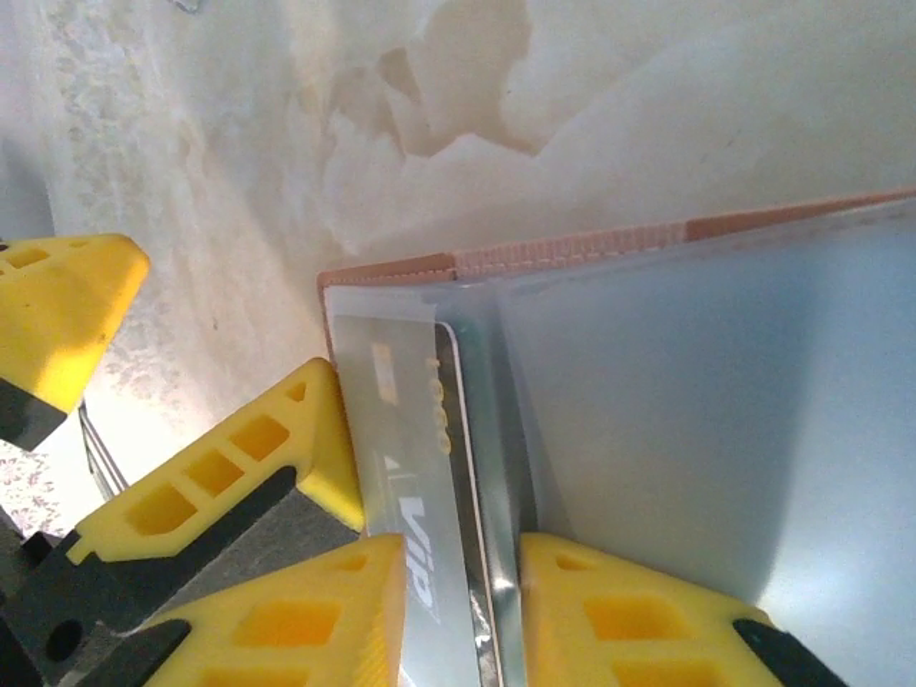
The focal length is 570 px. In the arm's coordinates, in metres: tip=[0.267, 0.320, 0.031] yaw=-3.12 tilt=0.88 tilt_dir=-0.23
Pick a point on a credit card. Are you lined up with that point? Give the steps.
Credit card: at (417, 428)
Where the gripper would land if it went straight down: (463, 561)
Error right in the picture ≈ -0.013 m
Error up in the picture ≈ 0.019 m
Picture right, in the arm's axes = (cos(yaw), sin(yaw)) = (cos(-3.12), sin(-3.12)) = (-1.000, -0.022)
Picture up, in the arm's axes = (-sin(yaw), cos(yaw)) = (0.022, -1.000)
Move = error right × picture right + error up × picture up = -0.013 × (-1.000, -0.022) + 0.019 × (0.022, -1.000) = (0.013, -0.019) m
Goal = tip + move = (0.267, 0.320) + (0.013, -0.019) = (0.280, 0.301) m
Distance to move = √(0.013² + (-0.019)²) = 0.023 m
Lined up (within 0.02 m)? 0.023 ≥ 0.02, so no
